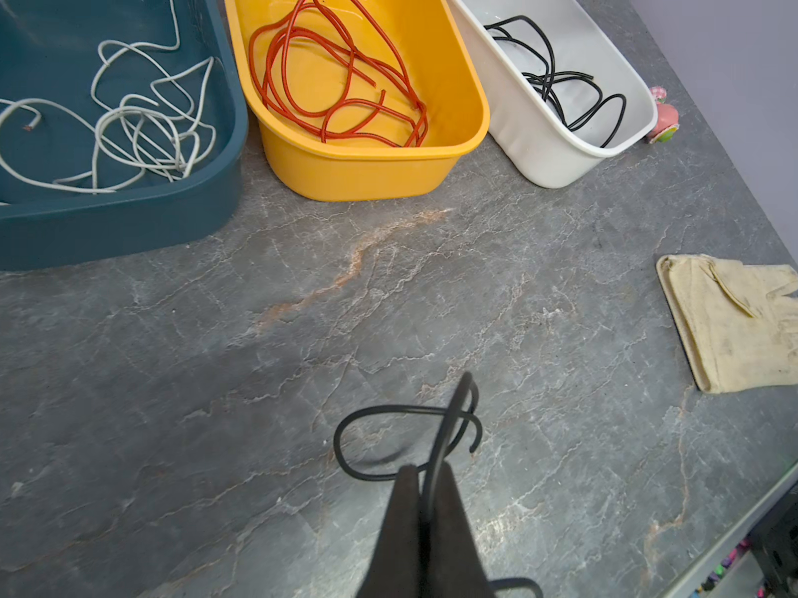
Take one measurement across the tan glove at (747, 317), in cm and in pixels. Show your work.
Actual size ≈ 13.3 cm
Opposite edges: (741, 262), (756, 386)
Size in the image = √((756 − 741)² + (386 − 262)²) = 125 px
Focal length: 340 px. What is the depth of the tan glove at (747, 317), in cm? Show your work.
Distance = focal length × actual size ÷ size in the image = 340 × 13.3 ÷ 125 = 36.2 cm
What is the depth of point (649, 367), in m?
0.303
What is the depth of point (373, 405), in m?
0.213
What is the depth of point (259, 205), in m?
0.233
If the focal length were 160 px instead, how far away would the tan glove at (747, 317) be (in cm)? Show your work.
Distance = focal length × actual size ÷ size in the image = 160 × 13.3 ÷ 125 = 17.0 cm
